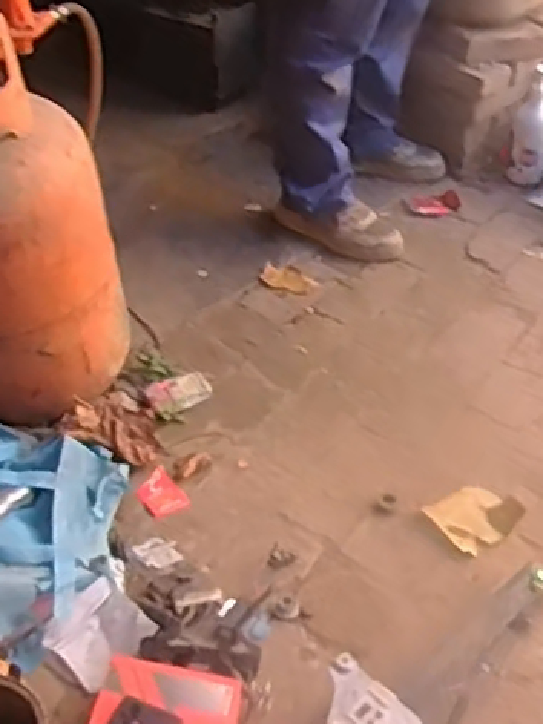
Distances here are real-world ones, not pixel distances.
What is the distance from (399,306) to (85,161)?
27.83 inches

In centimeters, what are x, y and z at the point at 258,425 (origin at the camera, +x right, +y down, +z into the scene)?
(-2.1, 10.0, 138.9)

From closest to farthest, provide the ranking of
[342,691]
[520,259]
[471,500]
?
[342,691]
[471,500]
[520,259]

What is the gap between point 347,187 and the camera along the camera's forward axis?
1.744 meters

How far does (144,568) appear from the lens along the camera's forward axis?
3.842 feet

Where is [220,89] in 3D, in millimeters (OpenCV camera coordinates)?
(-120, -633, 2048)

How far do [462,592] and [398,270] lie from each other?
0.764 m

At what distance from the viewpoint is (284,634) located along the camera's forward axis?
1095 mm

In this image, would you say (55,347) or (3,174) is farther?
(55,347)

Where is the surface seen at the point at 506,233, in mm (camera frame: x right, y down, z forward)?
(486, -265, 1840)

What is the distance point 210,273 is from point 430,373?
0.477 m

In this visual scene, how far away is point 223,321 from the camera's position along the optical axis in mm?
1606

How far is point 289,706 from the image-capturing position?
1.019 m

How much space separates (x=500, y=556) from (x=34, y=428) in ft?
2.248

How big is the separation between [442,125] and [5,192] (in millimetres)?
1185

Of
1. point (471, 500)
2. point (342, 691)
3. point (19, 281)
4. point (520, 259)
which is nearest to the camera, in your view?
point (342, 691)

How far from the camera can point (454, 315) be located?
163.8 cm

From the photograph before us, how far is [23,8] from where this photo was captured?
1.117 m

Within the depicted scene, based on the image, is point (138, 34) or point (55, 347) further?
point (138, 34)

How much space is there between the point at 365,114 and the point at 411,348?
652 millimetres

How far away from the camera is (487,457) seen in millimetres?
1352

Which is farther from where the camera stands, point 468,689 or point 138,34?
point 138,34

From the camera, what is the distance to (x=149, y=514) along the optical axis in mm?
1242
